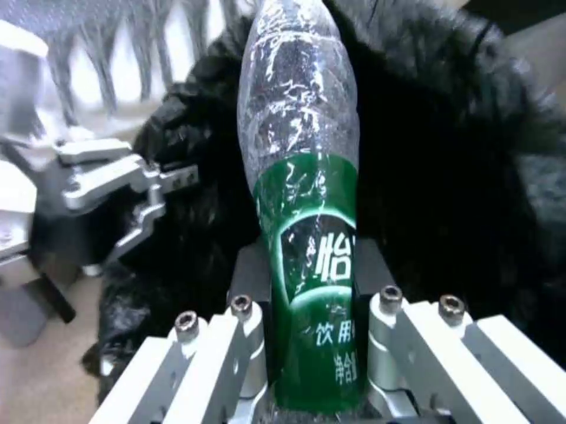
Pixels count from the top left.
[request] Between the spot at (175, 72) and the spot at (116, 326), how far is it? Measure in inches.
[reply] about 12.6 in
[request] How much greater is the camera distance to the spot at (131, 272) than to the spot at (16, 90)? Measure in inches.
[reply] about 1.7 in
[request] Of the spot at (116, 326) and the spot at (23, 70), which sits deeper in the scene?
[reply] the spot at (116, 326)
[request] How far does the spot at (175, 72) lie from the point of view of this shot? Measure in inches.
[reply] about 16.8 in
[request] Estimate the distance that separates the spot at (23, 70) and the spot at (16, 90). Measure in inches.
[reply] about 0.4 in
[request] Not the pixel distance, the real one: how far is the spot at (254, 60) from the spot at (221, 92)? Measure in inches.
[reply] about 3.6 in
